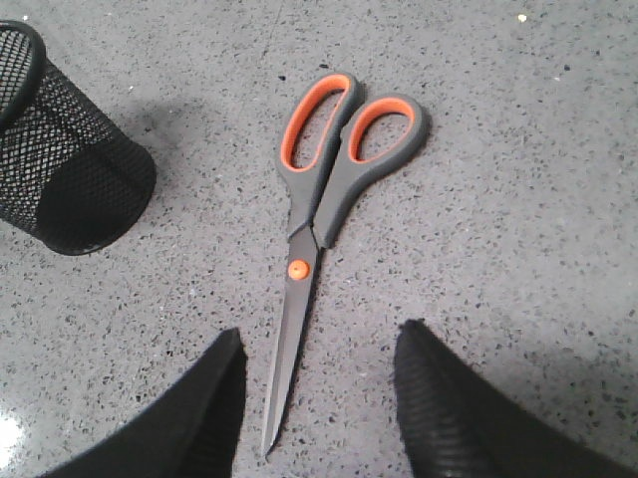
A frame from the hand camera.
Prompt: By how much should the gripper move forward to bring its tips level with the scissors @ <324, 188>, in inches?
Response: About 5.7 inches

